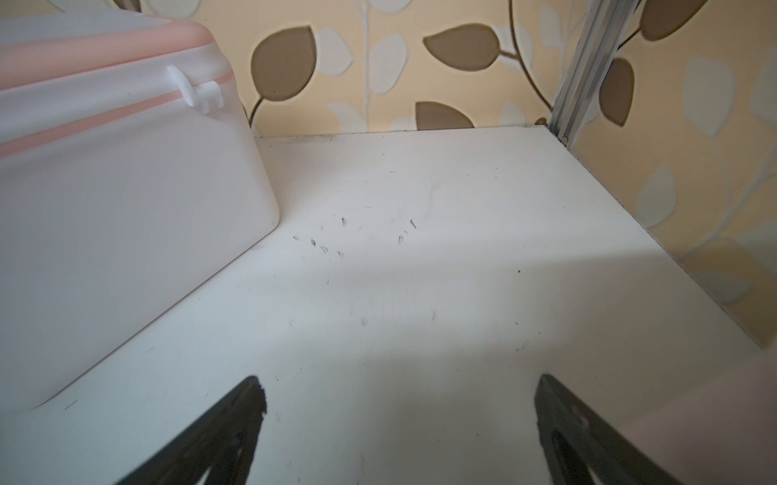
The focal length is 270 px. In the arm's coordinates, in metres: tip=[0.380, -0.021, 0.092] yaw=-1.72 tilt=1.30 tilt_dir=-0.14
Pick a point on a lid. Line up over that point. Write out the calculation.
Lid: pixel (77, 41)
Where the gripper would land: (398, 454)
Error right in the image ≈ -0.160 m
Error up in the image ≈ 0.126 m
Image right, in the arm's axes = (cos(yaw), sin(yaw)) = (cos(-1.72), sin(-1.72)) = (-0.149, -0.989)
Image up, in the arm's axes = (-sin(yaw), cos(yaw)) = (0.989, -0.149)
Move = error right × image right + error up × image up = -0.160 × (-0.149, -0.989) + 0.126 × (0.989, -0.149) = (0.148, 0.139) m
Target = tip + move = (0.380, -0.021) + (0.148, 0.139) = (0.528, 0.118) m
Distance to move = √(0.148² + 0.139²) = 0.203 m
Lined up before moving (within 0.02 m)? 0.203 ≥ 0.02, so no
